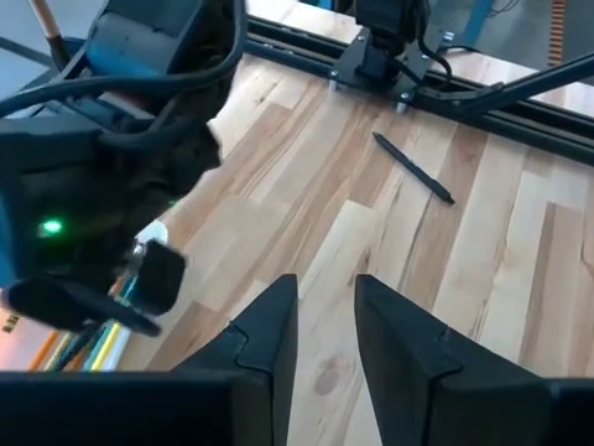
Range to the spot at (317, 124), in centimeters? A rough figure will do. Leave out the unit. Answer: 56
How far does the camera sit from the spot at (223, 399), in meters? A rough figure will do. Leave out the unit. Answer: 0.04
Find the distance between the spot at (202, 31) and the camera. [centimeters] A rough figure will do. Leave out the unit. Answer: 21
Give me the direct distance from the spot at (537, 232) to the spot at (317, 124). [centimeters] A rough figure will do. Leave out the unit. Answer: 31
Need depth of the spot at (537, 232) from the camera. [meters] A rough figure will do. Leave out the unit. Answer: 0.47
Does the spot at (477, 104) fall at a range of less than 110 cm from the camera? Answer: yes
